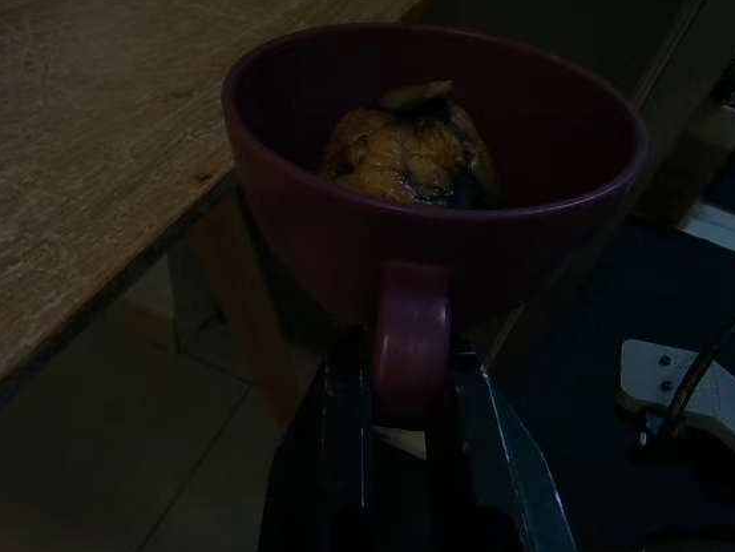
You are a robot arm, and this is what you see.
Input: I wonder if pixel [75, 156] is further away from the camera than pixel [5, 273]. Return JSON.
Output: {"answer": true}
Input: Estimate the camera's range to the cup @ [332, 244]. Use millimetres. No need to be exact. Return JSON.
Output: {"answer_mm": 100}
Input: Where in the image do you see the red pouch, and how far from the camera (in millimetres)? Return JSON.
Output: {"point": null, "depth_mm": null}
